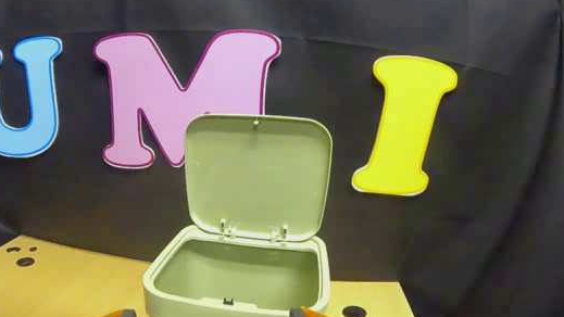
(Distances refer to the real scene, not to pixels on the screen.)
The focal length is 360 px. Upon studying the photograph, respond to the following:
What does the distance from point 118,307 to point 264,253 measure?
0.383m

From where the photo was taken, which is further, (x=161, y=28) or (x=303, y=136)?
(x=161, y=28)

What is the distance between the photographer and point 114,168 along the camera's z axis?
0.674 m

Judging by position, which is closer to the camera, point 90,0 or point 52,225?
point 90,0

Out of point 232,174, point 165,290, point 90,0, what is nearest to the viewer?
point 165,290

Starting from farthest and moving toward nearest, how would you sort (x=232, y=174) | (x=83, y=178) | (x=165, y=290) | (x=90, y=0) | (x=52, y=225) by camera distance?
(x=52, y=225) → (x=83, y=178) → (x=90, y=0) → (x=232, y=174) → (x=165, y=290)

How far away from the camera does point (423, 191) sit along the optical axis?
0.681m

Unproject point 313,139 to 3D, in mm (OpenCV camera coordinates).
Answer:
(40, -27, 433)

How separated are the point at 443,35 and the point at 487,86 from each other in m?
0.142

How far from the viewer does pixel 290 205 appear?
0.473 metres

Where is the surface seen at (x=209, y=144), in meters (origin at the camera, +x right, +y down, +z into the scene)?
(-0.095, -0.021, 0.452)

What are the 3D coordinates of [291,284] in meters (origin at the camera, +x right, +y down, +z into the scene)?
(0.022, 0.223, 0.517)

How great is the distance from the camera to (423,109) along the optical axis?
0.611 metres

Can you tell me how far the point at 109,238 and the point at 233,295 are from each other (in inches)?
17.29

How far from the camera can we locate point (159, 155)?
65.7 cm

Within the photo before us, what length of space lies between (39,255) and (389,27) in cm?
104.0

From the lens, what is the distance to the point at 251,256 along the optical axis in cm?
50.8

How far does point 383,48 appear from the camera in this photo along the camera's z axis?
579 mm

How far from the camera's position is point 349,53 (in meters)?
0.585

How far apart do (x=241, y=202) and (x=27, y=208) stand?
2.148ft

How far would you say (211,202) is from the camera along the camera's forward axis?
485mm

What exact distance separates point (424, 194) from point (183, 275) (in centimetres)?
50.0

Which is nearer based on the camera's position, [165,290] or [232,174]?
[165,290]
